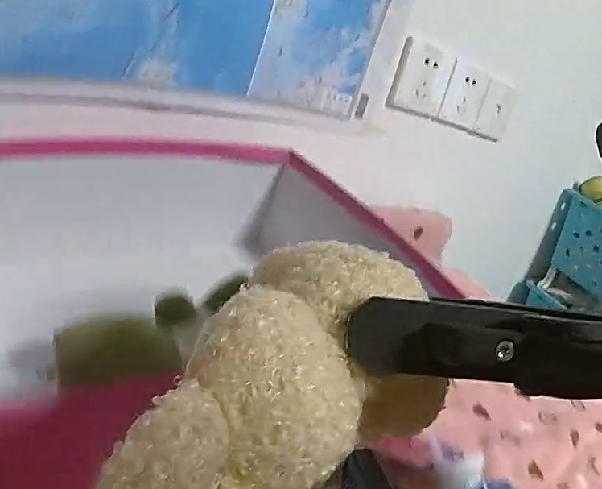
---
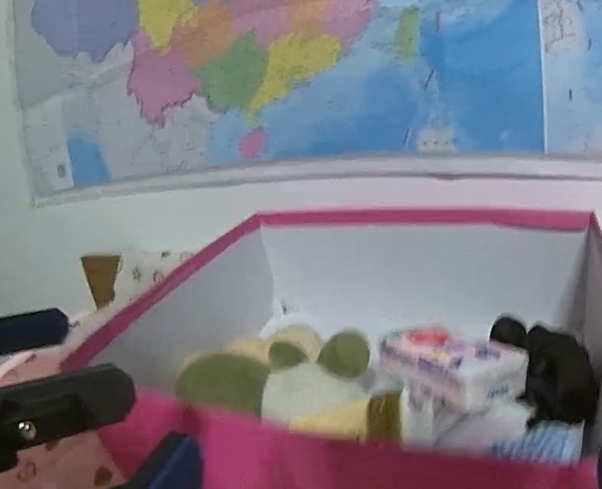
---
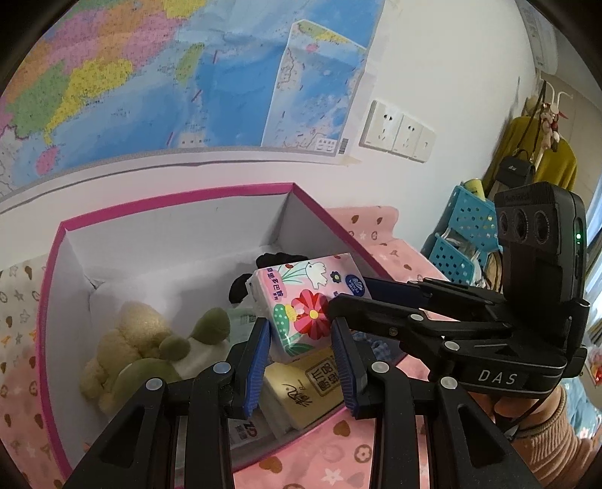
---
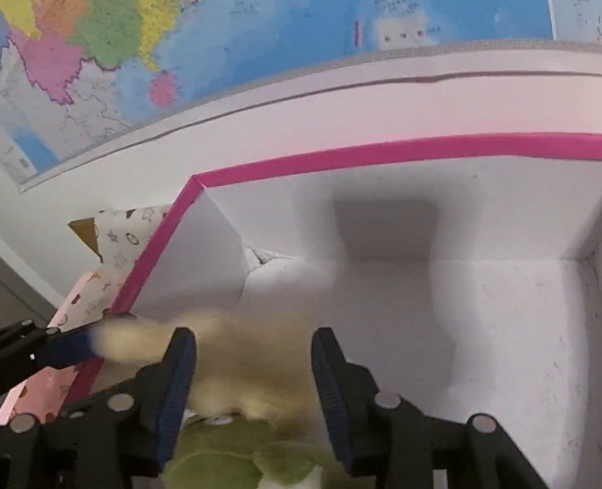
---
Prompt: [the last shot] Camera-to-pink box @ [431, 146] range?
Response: From where the picture was taken, the pink box @ [431, 146] is about 16.5 cm away.

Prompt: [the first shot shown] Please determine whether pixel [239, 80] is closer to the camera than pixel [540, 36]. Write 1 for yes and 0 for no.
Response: 1

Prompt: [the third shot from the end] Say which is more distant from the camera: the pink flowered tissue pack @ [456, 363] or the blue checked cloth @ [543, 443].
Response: Ranking the pink flowered tissue pack @ [456, 363] and the blue checked cloth @ [543, 443] by depth, the farther comes out as the pink flowered tissue pack.

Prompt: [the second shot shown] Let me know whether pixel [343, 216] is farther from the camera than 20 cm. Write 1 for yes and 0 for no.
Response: 1

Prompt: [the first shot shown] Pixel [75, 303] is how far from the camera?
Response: From where the picture was taken, pixel [75, 303] is about 33.6 cm away.

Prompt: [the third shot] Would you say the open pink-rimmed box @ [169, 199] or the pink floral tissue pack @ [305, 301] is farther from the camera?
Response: Of the pair the open pink-rimmed box @ [169, 199] and the pink floral tissue pack @ [305, 301], the one farther out is the open pink-rimmed box.

